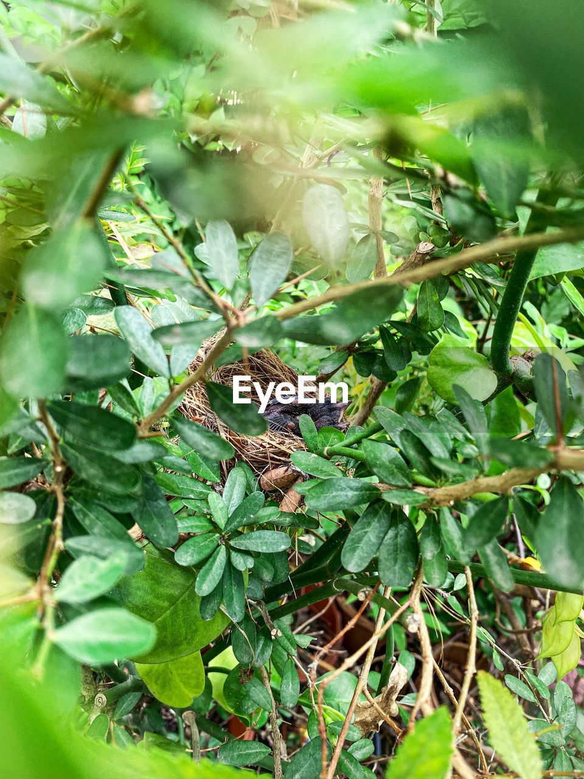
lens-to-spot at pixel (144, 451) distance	36 centimeters.
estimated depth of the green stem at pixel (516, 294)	47 centimeters.
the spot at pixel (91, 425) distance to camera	33 centimeters.
